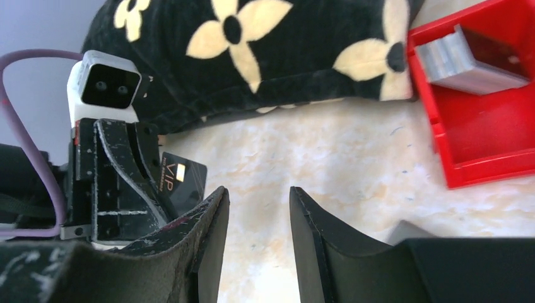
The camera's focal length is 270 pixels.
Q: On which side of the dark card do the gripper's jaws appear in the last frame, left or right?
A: right
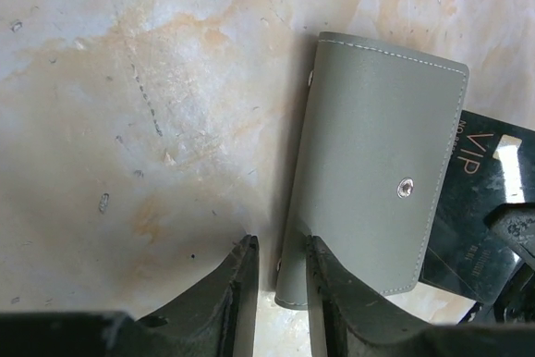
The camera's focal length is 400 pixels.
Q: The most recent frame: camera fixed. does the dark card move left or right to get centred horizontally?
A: left
